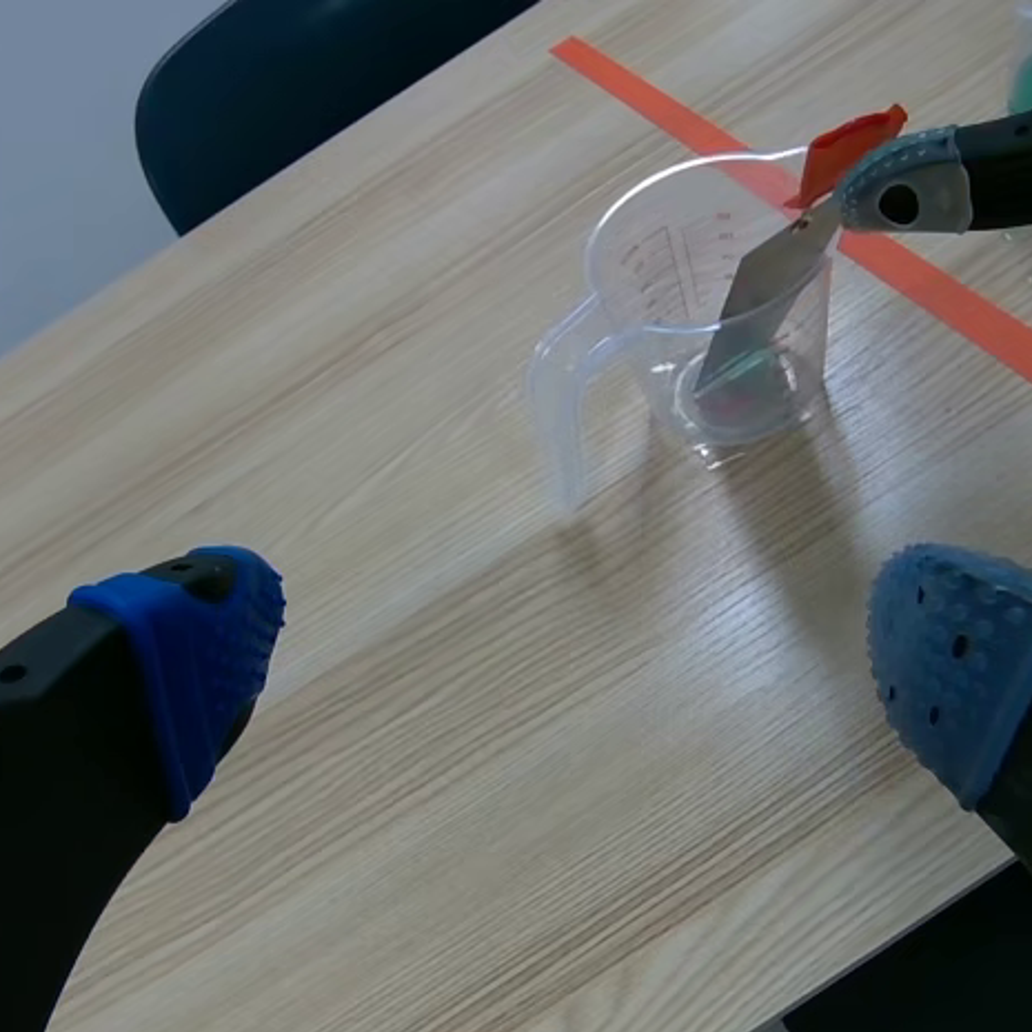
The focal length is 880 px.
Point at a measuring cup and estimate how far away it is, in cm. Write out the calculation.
Position in the image: (664, 254)
Opposite edges: (640, 182), (720, 459)
Apparent size = √((720 - 640)² + (459 - 182)²) = 288 px
Actual size ≈ 11.7 cm
Depth = focal length · actual size / apparent size = 880 · 11.7 / 288 = 35.8 cm
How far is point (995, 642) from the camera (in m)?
0.093
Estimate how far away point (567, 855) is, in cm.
31.0
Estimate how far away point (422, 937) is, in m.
0.313
